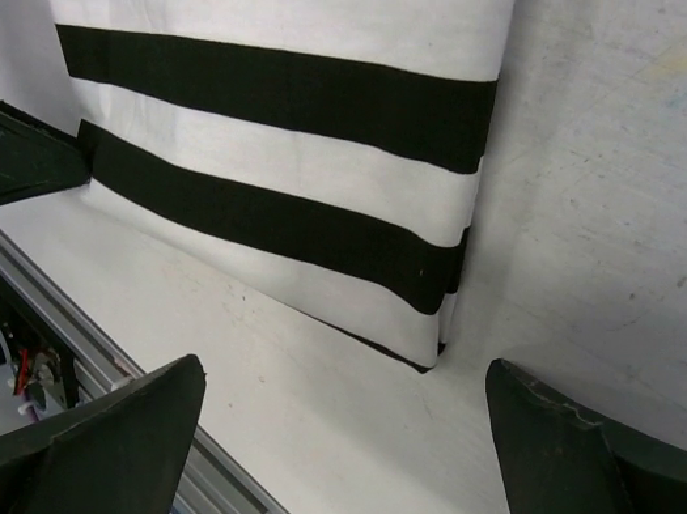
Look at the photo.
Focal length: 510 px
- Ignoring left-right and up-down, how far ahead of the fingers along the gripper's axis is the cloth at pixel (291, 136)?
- About 5.9 centimetres.
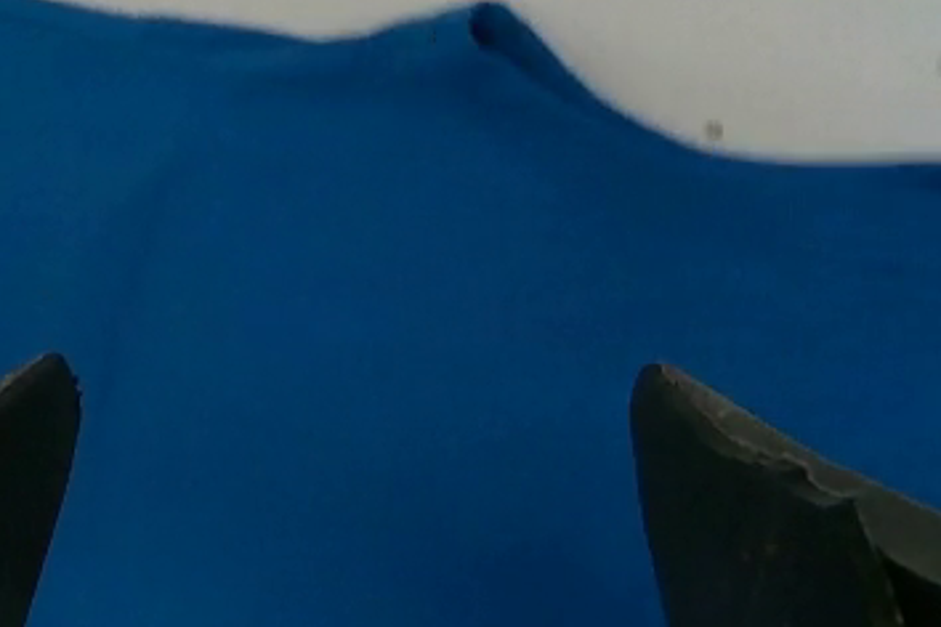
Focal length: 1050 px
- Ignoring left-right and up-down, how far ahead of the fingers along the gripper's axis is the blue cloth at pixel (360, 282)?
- About 15.7 centimetres.
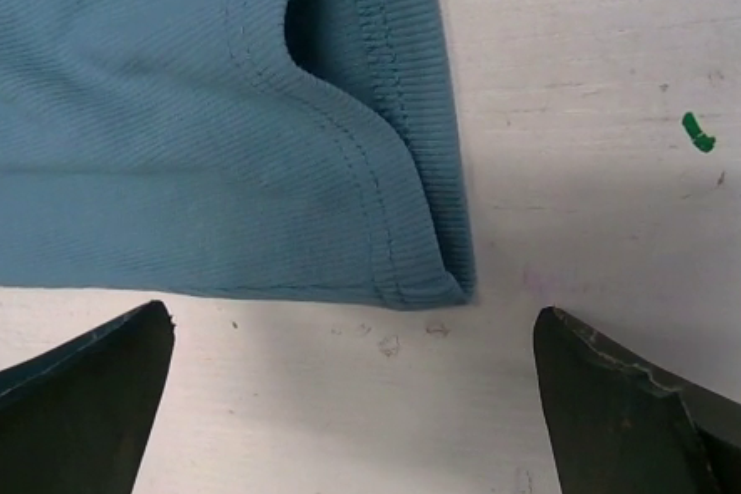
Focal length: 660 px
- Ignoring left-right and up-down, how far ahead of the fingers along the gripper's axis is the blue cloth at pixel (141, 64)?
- About 5.7 centimetres.
